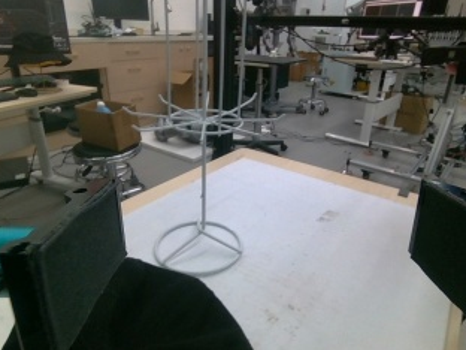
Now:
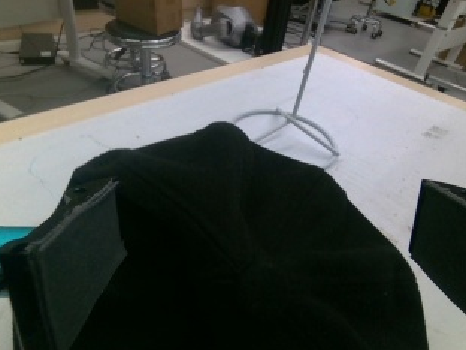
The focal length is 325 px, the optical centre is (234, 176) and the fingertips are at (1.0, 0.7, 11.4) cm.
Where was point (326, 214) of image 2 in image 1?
[187, 313]
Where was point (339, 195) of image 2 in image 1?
[202, 298]
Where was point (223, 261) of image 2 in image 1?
out of view
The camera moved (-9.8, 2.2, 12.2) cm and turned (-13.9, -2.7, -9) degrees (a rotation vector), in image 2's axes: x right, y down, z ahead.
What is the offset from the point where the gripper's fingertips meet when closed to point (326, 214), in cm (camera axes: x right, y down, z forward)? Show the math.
In image 1: (187, 313)
Lens distortion: small
Without the rotation = (187, 313) rotated by (13.9, 2.7, 9) degrees = (192, 220)
Parallax in x = 192 - 326 = -134 px
Pixels from centre = 192 - 234 = -42 px
Depth = (focal length * move right - pixels from centre * move ahead) / parallax = (325 * (-9.8) - (-42) * 12.2) / (-134) = (-3185 - (-512.4)) / (-134) = -2672.6 / (-134) = 19.9 cm
Right of the camera = (x - centre x) * depth / focal length = (326 - 234) * 19.9 / 325 = 5.6 cm
Down from the camera = (y - centre y) * depth / focal length = (214 - 176) * 19.9 / 325 = 2.3 cm
Offset = (right, down, depth) - fingertips = (5.6, 2.3, 19.9) - (1.0, 0.7, 11.4) = (4.6, 1.6, 8.5) cm
Would the fingertips close on that exact spot? no
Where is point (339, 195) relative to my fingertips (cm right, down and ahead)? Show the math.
In image 1: (202, 298)
Lens distortion: small
Without the rotation = (202, 298) rotated by (13.9, 2.7, 9) degrees = (207, 209)
Parallax in x = 207 - 339 = -132 px
Pixels from centre = 207 - 234 = -27 px
Depth = (focal length * move right - pixels from centre * move ahead) / parallax = (325 * (-9.8) - (-27) * 12.2) / (-132) = (-3185 - (-329.4)) / (-132) = -2855.6 / (-132) = 21.6 cm
Right of the camera = (x - centre x) * depth / focal length = (339 - 234) * 21.6 / 325 = 7.0 cm
Down from the camera = (y - centre y) * depth / focal length = (195 - 176) * 21.6 / 325 = 1.3 cm
Offset = (right, down, depth) - fingertips = (7.0, 1.3, 21.6) - (1.0, 0.7, 11.4) = (6.0, 0.6, 10.2) cm
Would the fingertips close on that exact spot? no
